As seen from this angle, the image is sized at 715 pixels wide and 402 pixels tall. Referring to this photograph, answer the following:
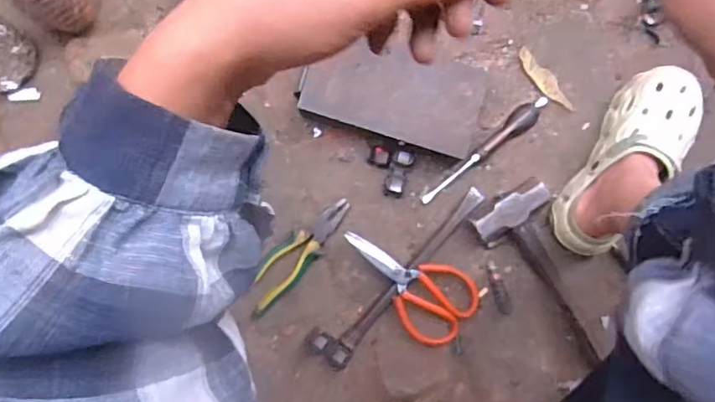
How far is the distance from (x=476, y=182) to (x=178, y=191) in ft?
1.924

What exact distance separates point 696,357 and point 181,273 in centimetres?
22.6

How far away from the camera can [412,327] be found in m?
0.755

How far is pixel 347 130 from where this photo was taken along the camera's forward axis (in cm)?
76.6

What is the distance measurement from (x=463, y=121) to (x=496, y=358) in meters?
0.325

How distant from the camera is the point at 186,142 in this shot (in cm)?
22.3

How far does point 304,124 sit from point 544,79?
328 millimetres

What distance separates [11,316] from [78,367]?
43mm

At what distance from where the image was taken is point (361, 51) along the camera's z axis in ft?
2.311

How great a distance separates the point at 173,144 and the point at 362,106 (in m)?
0.508

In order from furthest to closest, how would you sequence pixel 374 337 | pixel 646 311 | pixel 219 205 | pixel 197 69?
pixel 374 337, pixel 646 311, pixel 219 205, pixel 197 69

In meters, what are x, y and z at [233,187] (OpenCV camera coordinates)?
(-0.057, -0.006, 0.263)

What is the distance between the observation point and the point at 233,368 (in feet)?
1.064

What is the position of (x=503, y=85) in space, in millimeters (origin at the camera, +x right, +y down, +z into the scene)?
(195, -154, 766)

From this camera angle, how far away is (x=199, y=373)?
11.21 inches

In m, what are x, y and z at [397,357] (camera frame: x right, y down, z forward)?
(0.054, 0.208, 0.752)

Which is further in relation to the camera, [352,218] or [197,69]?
[352,218]

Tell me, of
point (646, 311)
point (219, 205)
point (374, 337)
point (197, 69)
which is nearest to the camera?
point (197, 69)

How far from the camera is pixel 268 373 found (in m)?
0.750

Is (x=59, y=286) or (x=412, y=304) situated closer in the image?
(x=59, y=286)

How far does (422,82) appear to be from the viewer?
0.719m

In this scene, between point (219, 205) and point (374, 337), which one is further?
point (374, 337)

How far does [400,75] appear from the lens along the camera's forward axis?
2.364ft
